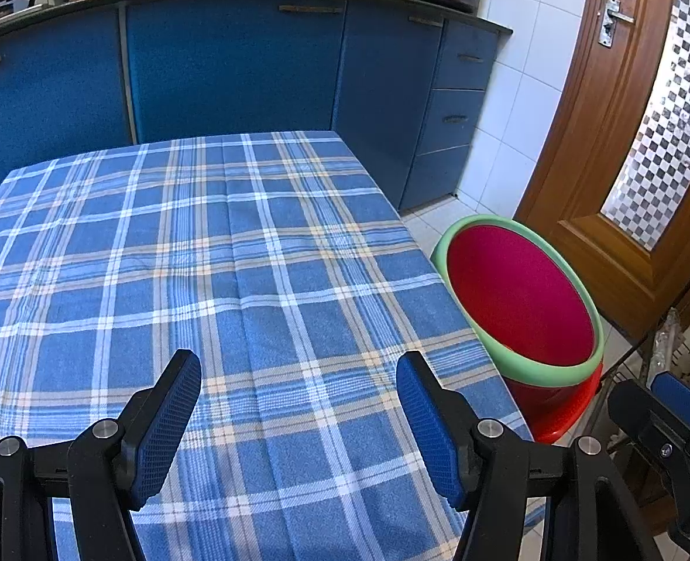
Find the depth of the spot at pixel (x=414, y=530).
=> The camera is 181 mm from the spot at pixel (x=414, y=530).
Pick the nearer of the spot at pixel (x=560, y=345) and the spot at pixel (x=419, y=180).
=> It's the spot at pixel (x=560, y=345).
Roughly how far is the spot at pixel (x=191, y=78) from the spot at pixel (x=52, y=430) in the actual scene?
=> Around 593 mm.
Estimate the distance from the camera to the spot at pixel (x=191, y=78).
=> It's about 526 mm away.
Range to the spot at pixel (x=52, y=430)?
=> I'd estimate 170 mm.
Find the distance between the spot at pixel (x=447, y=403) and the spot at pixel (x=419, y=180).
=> approx 1261 mm
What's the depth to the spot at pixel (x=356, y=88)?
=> Roughly 795 mm.
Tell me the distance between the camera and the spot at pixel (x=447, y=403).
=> Roughly 92 mm from the viewpoint.
